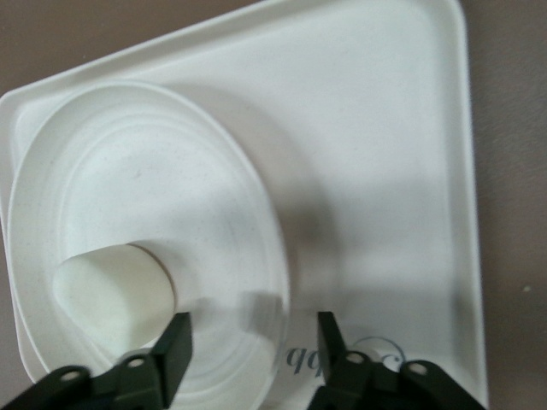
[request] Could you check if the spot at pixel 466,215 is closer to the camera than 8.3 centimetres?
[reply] no
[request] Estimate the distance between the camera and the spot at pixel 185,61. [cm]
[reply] 17.8
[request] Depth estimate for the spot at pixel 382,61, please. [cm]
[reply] 13.7
